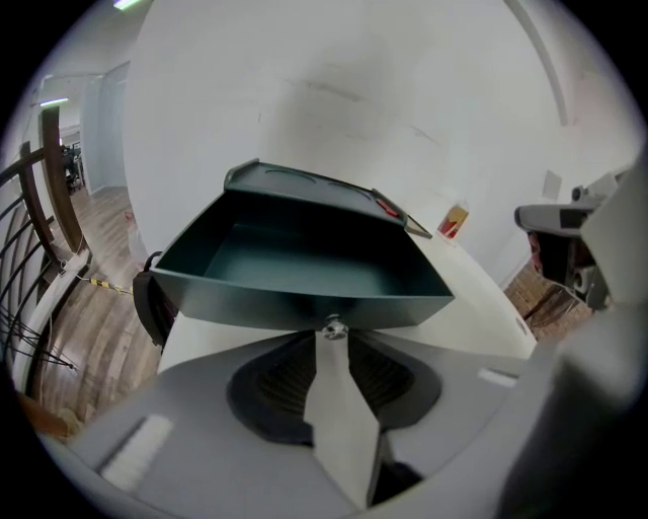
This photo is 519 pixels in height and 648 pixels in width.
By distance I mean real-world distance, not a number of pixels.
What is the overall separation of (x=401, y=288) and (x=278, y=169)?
0.275 metres

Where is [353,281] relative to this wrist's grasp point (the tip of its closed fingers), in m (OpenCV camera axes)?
(0.025, -0.026, 0.071)

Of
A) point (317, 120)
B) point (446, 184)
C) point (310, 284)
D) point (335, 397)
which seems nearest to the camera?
point (335, 397)

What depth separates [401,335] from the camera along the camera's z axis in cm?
14.9

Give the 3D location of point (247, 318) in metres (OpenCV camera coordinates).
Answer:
(-0.059, 0.045, 0.102)

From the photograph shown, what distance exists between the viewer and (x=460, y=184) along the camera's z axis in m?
0.467

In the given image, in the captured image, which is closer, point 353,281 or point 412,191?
point 353,281

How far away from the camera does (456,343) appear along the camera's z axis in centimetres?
15.4

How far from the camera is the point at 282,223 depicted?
0.194 m

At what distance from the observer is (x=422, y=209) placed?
1.738 feet

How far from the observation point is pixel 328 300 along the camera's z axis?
100mm

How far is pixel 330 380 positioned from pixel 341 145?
1.612 ft

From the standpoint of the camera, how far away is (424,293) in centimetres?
15.8

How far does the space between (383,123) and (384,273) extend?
429 mm

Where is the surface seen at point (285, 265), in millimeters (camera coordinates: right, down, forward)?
(-46, 7, 166)

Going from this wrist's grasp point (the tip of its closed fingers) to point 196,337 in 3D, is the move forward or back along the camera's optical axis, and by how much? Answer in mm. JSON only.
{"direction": "back", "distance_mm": 21}

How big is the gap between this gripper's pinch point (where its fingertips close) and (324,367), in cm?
3.3

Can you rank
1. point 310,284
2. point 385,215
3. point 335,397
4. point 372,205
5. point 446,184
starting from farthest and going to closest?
point 446,184, point 372,205, point 385,215, point 310,284, point 335,397

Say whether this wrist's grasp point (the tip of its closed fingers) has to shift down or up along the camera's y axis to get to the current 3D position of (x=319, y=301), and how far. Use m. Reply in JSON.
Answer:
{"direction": "up", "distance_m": 0.025}

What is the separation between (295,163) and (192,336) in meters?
0.444

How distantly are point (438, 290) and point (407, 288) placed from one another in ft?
0.158

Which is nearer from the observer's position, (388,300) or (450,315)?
(388,300)

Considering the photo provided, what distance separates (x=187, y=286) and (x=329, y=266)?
145 mm

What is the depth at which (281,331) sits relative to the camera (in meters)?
0.126

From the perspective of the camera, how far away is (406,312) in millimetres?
123

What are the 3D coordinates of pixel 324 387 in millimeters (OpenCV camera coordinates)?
(-1, 95, 92)

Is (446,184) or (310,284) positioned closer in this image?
(310,284)
